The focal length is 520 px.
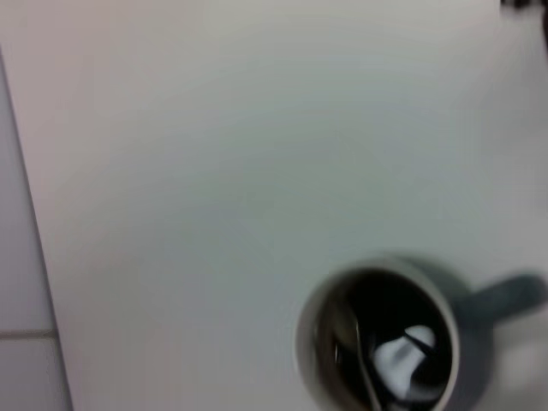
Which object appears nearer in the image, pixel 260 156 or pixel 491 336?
pixel 491 336

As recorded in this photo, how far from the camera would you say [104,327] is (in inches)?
17.41

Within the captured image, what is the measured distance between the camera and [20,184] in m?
0.517

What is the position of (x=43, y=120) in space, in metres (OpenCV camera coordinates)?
(-0.225, -0.088, 0.528)

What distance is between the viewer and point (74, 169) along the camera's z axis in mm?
494

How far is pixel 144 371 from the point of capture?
1.356 feet

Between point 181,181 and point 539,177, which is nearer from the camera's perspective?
point 539,177

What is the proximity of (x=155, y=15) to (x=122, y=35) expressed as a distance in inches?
1.57

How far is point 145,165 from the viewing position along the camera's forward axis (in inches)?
17.74

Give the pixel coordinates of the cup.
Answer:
(378,334)

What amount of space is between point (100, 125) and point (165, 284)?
0.559 feet

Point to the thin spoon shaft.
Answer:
(364, 369)

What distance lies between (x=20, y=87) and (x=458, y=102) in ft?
1.455

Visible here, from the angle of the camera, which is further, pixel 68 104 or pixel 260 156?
pixel 68 104

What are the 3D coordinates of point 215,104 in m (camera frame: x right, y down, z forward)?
(-0.043, -0.084, 0.424)

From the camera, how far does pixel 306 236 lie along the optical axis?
365 mm

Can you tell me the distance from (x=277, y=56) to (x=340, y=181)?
0.376 ft

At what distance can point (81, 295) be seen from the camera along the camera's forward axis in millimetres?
461

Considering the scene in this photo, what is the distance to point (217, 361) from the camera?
383 mm
